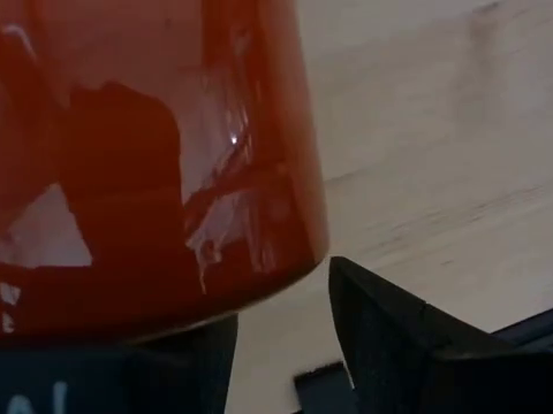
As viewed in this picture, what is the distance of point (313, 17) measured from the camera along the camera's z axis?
0.466ft

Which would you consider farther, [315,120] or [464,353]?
[315,120]

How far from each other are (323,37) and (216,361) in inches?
4.86

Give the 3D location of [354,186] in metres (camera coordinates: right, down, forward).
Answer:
(0.033, -0.009, 0.164)

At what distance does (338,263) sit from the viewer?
0.330 feet

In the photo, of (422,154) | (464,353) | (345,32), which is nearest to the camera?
(464,353)

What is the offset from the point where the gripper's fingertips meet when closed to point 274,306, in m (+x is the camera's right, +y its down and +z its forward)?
(-0.004, 0.026, 0.062)

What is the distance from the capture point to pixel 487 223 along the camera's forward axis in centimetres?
18.5

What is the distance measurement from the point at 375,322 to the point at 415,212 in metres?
0.109

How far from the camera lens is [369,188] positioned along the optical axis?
0.166m

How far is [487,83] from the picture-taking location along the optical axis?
6.50 inches

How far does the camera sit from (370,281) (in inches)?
3.45

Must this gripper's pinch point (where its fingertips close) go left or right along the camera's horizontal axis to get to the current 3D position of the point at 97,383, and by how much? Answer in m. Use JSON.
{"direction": "left", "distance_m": 0.020}

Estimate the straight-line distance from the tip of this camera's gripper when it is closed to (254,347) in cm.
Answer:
8.1

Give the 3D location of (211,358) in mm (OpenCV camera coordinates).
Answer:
(-12, 28, 69)

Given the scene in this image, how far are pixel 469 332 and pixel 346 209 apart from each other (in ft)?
0.340

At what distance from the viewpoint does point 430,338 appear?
0.204 ft

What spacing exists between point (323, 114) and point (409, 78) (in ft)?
0.129

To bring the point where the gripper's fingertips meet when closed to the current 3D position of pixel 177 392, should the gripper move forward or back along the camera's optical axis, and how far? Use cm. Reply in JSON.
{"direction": "back", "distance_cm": 6.1}

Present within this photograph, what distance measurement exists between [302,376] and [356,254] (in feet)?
0.220

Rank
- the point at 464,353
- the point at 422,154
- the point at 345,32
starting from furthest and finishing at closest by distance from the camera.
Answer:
the point at 422,154 > the point at 345,32 > the point at 464,353

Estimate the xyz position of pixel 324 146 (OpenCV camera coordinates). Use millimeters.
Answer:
(20, -25, 156)

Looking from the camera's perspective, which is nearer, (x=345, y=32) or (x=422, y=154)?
(x=345, y=32)

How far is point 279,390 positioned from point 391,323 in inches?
5.32

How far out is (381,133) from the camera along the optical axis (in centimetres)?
16.1

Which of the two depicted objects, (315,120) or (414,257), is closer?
(315,120)

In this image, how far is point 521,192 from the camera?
0.184m
